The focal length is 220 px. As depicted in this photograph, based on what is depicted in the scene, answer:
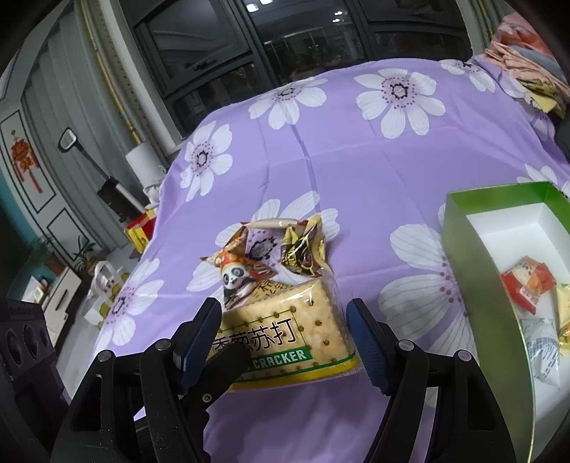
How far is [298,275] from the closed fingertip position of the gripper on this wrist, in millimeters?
140

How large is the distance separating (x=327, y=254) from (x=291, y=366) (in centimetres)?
18.6

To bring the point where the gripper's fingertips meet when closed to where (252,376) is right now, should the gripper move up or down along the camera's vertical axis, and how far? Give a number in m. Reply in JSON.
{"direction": "down", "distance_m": 0.041}

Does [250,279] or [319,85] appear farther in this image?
[319,85]

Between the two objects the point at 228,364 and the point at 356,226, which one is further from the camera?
the point at 356,226

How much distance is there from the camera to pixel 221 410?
16.6 cm

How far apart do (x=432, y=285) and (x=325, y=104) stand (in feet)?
1.567

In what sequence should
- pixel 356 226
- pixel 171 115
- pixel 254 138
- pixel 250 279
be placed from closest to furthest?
pixel 250 279 < pixel 356 226 < pixel 254 138 < pixel 171 115

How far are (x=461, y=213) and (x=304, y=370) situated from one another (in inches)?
7.16

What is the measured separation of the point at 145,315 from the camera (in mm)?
306

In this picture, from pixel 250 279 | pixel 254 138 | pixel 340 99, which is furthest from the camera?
pixel 254 138

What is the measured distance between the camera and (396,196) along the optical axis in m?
0.306

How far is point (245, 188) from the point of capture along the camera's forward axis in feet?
1.648

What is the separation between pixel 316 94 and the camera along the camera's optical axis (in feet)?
1.513

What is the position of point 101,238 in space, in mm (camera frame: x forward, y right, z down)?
(1707, -1888, -53)

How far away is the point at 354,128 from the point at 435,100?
242 mm

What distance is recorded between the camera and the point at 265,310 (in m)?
0.113

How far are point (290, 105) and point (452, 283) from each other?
20.84 inches

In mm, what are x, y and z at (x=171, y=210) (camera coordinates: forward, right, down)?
(617, -346, -103)

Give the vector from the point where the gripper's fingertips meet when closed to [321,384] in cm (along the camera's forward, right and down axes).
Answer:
(3.4, 3.2, 8.7)

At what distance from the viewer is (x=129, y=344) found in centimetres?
26.7

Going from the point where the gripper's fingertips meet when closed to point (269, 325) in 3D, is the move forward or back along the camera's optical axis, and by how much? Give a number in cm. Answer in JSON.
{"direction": "back", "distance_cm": 2.0}

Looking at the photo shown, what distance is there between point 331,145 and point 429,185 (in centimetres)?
26.1

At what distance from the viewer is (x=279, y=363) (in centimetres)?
10.6

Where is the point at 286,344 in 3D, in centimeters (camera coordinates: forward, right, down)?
(10.5, 0.2, 5.2)

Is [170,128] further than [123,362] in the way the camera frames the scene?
Yes

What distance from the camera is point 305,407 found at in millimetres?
150
